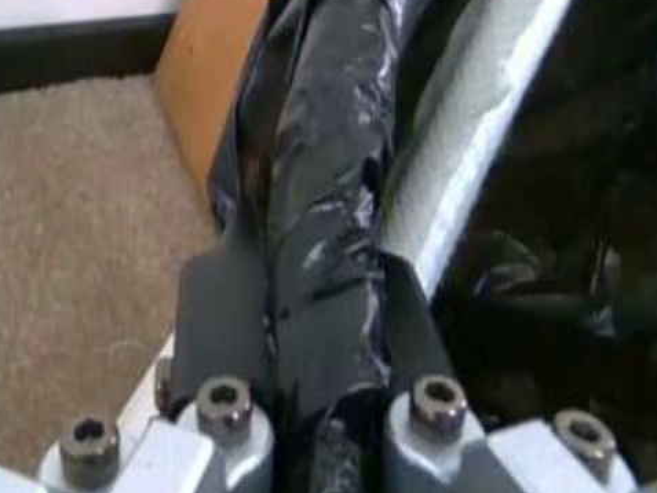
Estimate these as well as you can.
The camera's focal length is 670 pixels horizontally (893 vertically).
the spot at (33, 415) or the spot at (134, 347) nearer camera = the spot at (33, 415)
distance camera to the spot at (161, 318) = 551 millimeters
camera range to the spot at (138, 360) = 522 millimeters
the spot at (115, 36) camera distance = 584 millimeters
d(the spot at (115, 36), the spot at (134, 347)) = 214 millimeters
